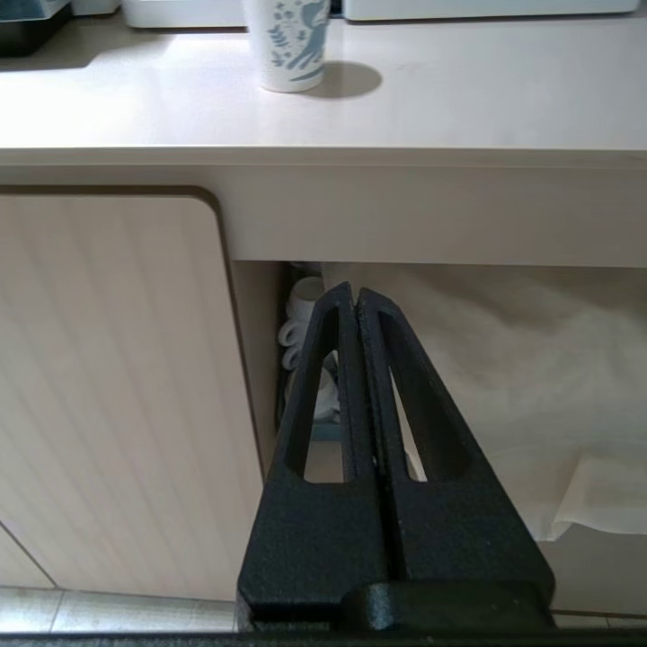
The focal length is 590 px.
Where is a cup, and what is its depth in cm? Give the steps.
Location: (293, 28)
Opposite edges: (251, 46), (323, 46)
Apparent size = 323 - 251 = 72 px
True size: about 5.5 cm
Depth = focal length * true size / apparent size = 590 * 5.5 / 72 = 45.1 cm
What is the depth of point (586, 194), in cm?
41.3
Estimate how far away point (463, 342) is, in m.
0.72
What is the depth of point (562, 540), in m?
0.81
